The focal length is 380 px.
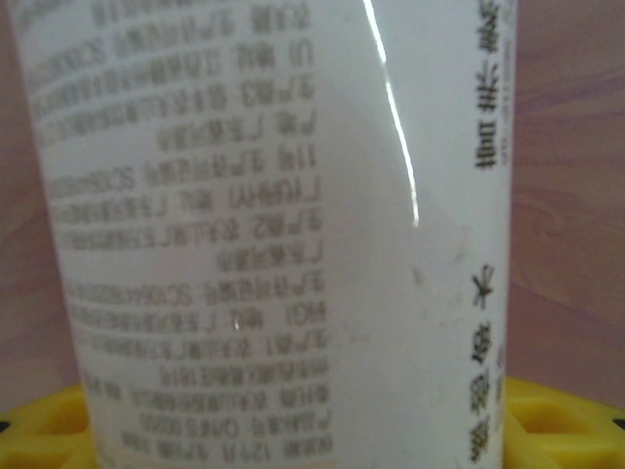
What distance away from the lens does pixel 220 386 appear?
1.78 inches

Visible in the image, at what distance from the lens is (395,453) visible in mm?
47

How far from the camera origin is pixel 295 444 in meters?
0.04

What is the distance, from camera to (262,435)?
45mm

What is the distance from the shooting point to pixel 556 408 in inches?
2.39

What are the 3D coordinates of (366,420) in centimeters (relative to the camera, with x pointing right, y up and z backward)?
(0.7, -2.2, -4.5)

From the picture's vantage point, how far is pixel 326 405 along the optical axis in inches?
1.75

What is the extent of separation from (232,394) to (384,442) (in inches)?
0.75

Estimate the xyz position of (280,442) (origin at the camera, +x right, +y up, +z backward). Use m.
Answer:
(-0.003, -0.024, -0.045)

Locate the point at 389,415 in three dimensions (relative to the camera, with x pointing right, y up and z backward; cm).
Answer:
(1.0, -2.2, -4.6)

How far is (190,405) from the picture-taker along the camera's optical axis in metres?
0.05

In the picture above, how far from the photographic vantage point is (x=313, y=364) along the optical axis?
44 millimetres

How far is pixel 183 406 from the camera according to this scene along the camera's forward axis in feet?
0.15
